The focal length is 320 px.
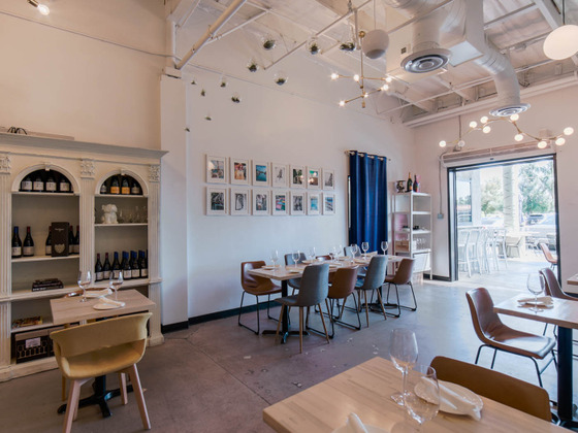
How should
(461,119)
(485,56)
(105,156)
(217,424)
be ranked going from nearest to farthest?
(217,424) < (105,156) < (485,56) < (461,119)

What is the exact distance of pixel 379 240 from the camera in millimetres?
7314

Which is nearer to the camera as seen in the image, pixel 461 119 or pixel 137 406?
pixel 137 406

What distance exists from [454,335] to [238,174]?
3.80m

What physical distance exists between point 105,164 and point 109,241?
99 centimetres

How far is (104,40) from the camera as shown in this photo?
3.97 metres

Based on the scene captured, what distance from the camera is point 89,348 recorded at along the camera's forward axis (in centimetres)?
210

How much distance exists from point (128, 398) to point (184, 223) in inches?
88.5

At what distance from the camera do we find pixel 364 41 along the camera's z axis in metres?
2.87

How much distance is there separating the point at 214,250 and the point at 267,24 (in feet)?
11.9

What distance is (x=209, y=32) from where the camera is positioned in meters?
3.62

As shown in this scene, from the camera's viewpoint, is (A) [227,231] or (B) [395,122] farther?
(B) [395,122]

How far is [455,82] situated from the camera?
658 centimetres

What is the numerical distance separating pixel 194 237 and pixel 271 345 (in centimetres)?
193

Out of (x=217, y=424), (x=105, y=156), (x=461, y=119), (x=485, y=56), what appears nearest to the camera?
(x=217, y=424)

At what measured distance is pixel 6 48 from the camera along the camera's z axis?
339 centimetres

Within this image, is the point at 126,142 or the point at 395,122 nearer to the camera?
the point at 126,142

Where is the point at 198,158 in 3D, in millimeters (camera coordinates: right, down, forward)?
(-1364, -877, 4706)

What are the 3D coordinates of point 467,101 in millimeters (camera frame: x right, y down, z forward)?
(3887, -2522, 7020)

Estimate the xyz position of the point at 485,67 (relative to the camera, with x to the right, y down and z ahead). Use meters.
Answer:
(2.77, -2.11, 4.54)

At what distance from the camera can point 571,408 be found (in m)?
2.29

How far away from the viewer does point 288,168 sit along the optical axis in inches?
225

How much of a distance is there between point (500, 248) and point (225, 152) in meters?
9.92
